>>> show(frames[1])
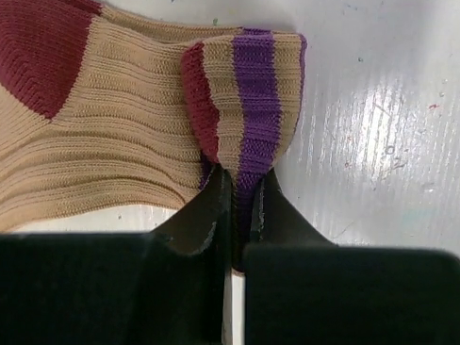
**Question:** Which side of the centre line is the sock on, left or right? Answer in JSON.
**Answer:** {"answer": "left"}

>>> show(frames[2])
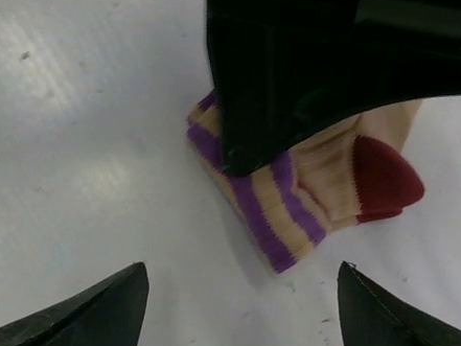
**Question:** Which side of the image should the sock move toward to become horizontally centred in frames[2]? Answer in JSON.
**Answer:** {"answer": "left"}

